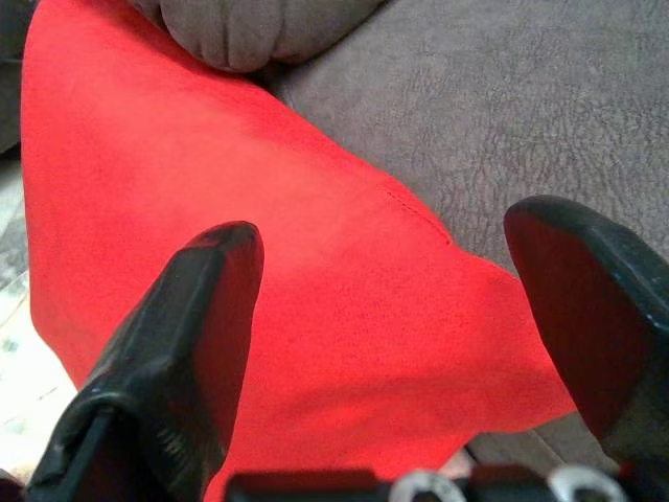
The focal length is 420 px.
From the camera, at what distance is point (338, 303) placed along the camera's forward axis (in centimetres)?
14.5

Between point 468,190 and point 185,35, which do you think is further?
point 185,35

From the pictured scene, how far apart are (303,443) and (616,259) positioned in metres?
0.130

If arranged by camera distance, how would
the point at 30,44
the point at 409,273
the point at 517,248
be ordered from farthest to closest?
the point at 30,44
the point at 409,273
the point at 517,248

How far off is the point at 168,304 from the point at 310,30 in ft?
0.625

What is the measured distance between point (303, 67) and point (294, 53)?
0.035ft

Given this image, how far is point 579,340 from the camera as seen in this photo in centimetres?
7.6

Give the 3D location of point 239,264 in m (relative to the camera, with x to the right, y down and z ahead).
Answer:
(-0.018, 0.004, 0.081)

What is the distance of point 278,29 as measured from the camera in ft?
0.680

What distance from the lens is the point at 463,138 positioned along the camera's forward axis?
0.573 feet

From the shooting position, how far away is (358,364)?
0.146 metres

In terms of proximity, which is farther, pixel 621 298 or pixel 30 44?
pixel 30 44

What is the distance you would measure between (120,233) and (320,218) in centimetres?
10.6

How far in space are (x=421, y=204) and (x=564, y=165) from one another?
54mm

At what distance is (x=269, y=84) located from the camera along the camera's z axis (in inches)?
9.31

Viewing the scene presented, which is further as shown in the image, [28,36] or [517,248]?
[28,36]

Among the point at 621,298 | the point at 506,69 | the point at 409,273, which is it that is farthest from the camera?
the point at 506,69

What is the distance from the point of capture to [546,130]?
0.539 feet

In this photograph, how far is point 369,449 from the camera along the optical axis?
6.25 inches

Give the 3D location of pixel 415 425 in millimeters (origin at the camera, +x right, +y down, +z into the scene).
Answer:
(30, 66, 153)

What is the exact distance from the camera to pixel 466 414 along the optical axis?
150 millimetres

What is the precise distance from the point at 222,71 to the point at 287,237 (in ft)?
0.420

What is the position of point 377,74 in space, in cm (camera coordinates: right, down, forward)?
(2.2, -8.4, 20.8)
